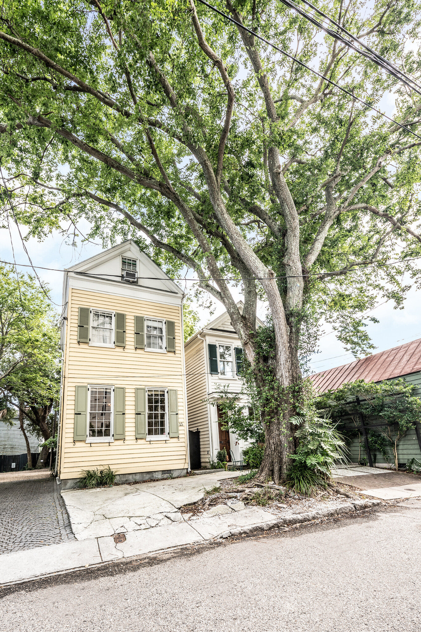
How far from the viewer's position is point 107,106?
8.08 metres

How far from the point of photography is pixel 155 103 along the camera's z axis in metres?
8.17

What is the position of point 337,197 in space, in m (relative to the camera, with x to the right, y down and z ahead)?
(3.98, -3.71, 10.23)

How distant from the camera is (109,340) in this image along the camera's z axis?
1115 cm

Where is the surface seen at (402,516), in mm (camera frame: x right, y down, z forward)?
(3086, 3218, 5242)

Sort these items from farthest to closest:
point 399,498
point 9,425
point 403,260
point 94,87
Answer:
point 9,425 > point 403,260 > point 94,87 > point 399,498

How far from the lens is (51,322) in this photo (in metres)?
18.9

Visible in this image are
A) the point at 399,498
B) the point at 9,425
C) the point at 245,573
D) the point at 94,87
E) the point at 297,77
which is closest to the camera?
the point at 245,573

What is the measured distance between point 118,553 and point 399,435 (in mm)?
8816

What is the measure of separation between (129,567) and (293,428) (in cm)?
424

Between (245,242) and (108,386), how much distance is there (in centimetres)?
630

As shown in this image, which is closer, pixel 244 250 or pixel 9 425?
pixel 244 250

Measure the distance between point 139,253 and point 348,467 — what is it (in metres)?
10.5

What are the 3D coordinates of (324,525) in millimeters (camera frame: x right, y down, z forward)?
(1728, 3186, 4969)

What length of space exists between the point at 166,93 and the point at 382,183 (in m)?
7.29

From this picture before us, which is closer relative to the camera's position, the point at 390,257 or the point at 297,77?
the point at 297,77

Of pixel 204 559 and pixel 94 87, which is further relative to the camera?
pixel 94 87

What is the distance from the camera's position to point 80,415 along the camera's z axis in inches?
384

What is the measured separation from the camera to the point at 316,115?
978 centimetres

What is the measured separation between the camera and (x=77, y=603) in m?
2.94

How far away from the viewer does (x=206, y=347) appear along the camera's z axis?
1412 cm

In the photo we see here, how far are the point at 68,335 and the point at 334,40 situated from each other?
1137 centimetres

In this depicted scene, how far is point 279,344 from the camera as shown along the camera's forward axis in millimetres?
7516
